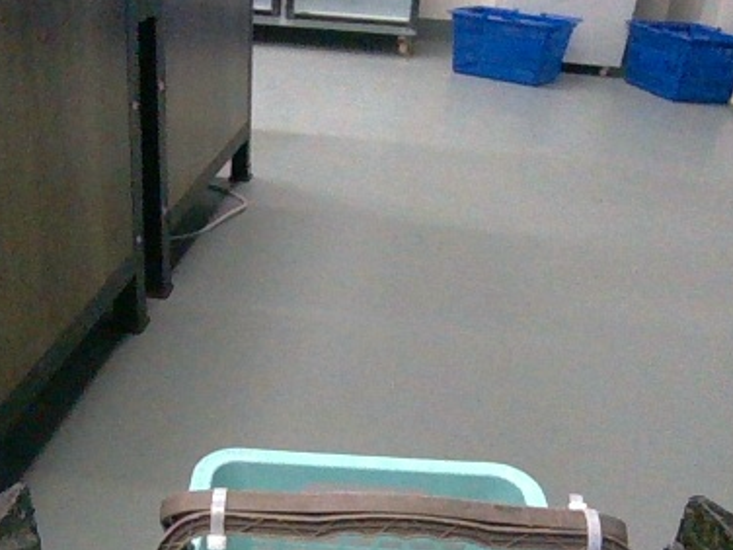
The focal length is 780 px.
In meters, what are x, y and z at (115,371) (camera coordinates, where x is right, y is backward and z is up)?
(-0.341, -1.026, -0.131)

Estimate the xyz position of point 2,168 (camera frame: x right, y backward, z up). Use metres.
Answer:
(-0.358, -0.746, 0.105)

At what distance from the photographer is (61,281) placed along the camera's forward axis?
90.2 cm

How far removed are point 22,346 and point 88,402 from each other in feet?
0.536

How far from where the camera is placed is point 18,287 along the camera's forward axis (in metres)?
0.794

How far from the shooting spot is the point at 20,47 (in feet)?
2.501

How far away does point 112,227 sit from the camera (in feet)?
3.475

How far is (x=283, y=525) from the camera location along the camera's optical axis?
41.5 cm

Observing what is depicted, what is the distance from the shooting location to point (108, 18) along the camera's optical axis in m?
0.973

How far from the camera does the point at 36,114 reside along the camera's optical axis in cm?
80.4

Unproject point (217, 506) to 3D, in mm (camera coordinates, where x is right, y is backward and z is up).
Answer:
(-83, -418, -128)

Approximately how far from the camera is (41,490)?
0.790 metres

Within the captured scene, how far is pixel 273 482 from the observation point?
2.017ft
